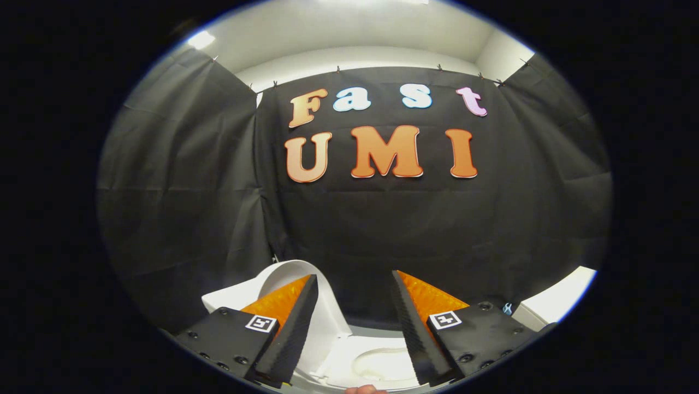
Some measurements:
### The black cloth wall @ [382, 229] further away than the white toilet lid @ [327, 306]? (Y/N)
Y

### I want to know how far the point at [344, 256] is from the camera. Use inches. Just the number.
40.8

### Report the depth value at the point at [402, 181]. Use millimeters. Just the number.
957

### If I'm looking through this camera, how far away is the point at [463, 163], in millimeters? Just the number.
885

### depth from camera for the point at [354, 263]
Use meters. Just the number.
1.019

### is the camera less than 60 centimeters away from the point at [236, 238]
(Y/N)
N

